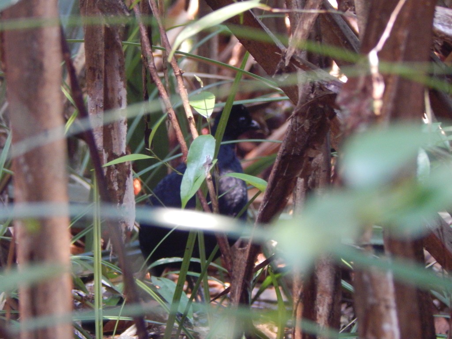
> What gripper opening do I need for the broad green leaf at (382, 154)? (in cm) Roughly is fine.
I'd say 5 cm.
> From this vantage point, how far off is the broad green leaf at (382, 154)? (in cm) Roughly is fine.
The camera is 69 cm from the broad green leaf at (382, 154).
